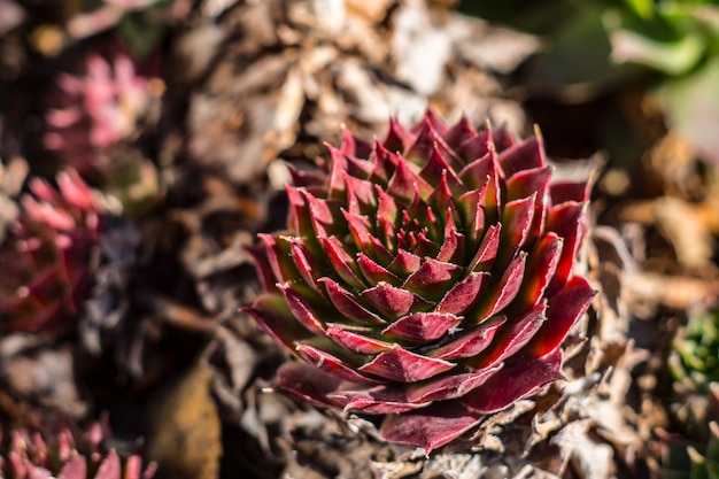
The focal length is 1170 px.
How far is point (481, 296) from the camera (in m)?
0.239
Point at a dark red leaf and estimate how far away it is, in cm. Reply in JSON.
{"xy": [430, 425], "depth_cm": 23.8}
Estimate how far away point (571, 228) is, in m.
0.243
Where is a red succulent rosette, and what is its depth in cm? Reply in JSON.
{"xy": [426, 278], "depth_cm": 23.4}
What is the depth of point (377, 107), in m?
0.316
